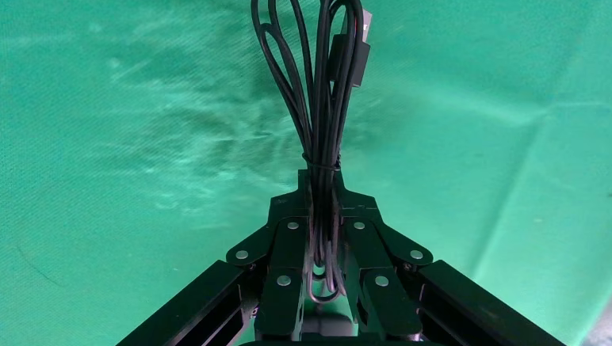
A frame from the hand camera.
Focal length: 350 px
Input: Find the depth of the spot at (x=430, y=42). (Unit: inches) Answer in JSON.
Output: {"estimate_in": 7.6}
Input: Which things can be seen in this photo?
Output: A coiled black cable with a connector, a black gripper with metal fasteners, and a green covering are in view.
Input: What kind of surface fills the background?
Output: It is a green, slightly creased cloth or sheet.
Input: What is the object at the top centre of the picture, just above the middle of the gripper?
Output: A bundled black cable
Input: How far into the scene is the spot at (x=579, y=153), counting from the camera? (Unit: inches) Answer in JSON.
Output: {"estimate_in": 9.9}
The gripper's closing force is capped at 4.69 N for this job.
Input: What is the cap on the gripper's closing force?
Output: 4.69 N
